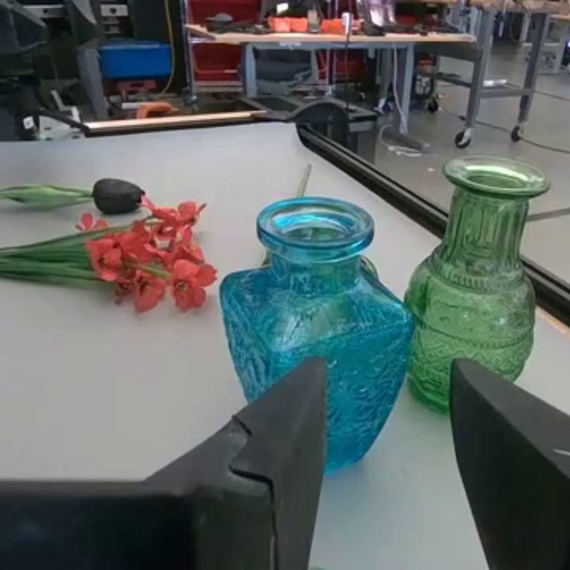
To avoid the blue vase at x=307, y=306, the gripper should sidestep right.
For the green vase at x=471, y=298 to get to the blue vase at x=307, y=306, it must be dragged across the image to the left.
